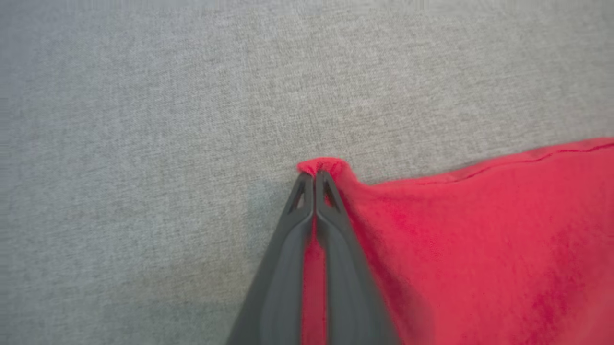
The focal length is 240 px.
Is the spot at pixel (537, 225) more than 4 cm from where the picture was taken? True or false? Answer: true
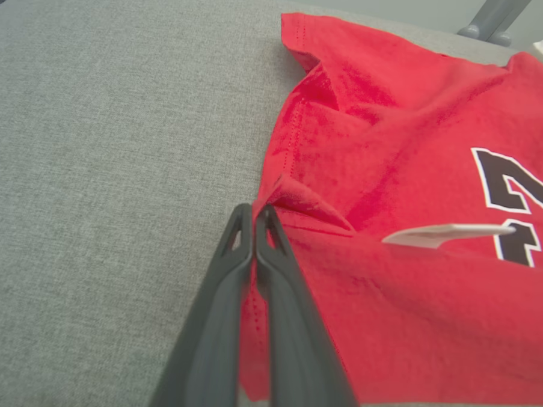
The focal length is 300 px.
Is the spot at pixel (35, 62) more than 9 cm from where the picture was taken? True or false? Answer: true
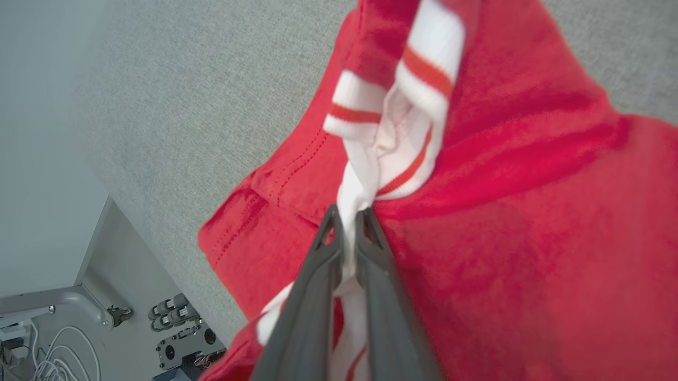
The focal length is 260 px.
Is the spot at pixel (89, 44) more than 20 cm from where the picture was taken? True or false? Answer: true
